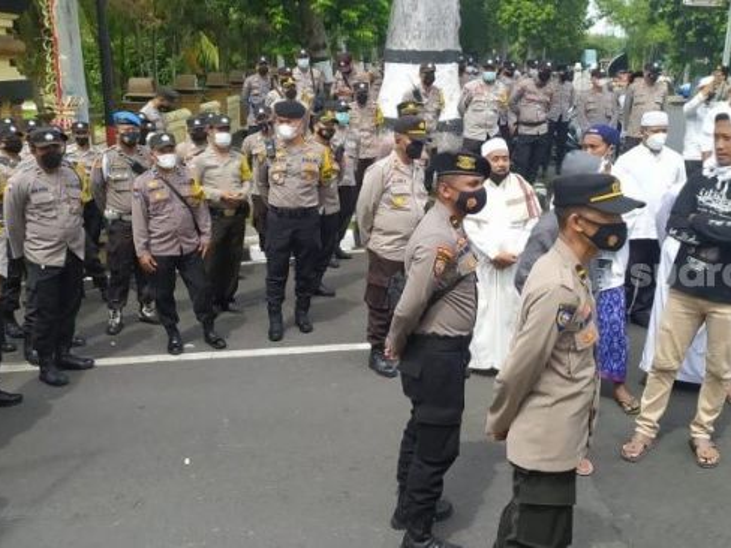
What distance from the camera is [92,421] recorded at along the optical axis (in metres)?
5.55

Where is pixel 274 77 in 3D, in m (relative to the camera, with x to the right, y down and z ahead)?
(-1.77, -3.84, 16.15)

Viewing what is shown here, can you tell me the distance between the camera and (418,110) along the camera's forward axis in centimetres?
798

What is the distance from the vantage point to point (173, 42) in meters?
21.7

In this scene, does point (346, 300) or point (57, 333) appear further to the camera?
point (346, 300)

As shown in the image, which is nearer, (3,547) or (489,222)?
(3,547)

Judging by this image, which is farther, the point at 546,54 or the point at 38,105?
the point at 546,54

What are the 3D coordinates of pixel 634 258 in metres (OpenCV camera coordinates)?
(2.29, -0.13, 6.97)

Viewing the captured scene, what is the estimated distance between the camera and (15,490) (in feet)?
15.3

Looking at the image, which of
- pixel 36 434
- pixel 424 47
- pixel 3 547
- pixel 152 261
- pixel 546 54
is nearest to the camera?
pixel 3 547

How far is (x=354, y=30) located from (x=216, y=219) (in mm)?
16892

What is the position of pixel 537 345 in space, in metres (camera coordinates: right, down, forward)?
(0.63, 0.26, 3.02)

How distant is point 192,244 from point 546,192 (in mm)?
4742

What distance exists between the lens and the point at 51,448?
5.17 m

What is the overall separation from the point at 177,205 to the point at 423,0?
5.81 meters

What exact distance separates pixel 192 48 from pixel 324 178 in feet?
53.5

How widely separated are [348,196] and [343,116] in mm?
893

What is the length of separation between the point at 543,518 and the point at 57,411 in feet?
12.5

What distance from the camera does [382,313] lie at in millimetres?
6303

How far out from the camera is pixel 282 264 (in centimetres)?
702

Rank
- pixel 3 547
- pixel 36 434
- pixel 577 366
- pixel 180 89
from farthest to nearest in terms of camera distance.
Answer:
1. pixel 180 89
2. pixel 36 434
3. pixel 3 547
4. pixel 577 366

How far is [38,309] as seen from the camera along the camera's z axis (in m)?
6.07

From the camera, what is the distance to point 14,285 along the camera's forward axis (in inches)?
286
